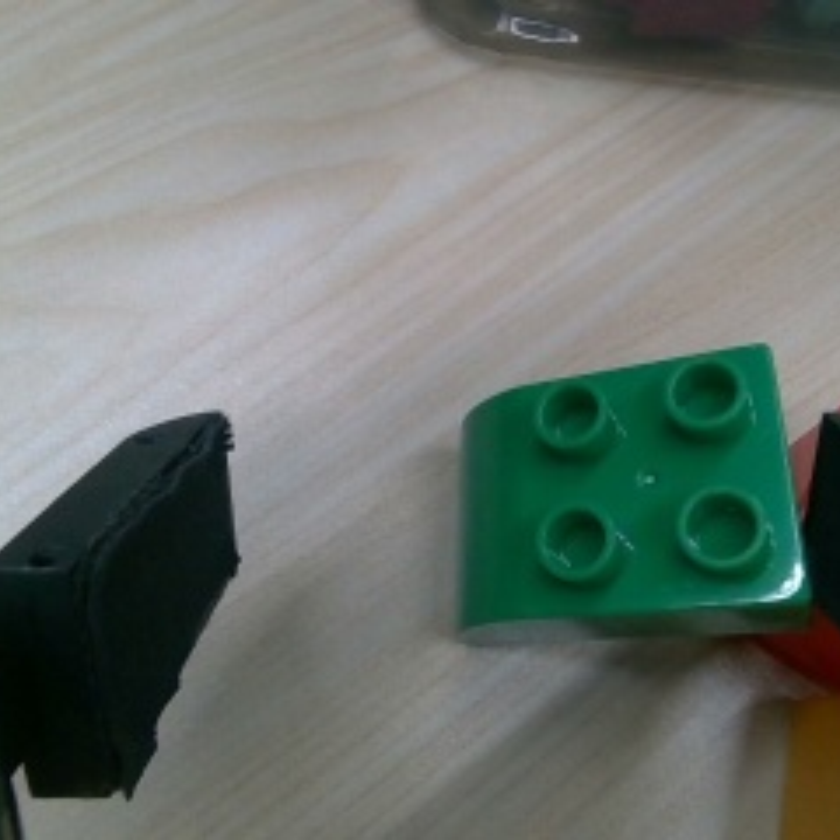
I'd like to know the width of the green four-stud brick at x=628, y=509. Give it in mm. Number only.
44
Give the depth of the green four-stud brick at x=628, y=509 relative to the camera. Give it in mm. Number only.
101
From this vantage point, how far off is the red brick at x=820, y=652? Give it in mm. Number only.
110
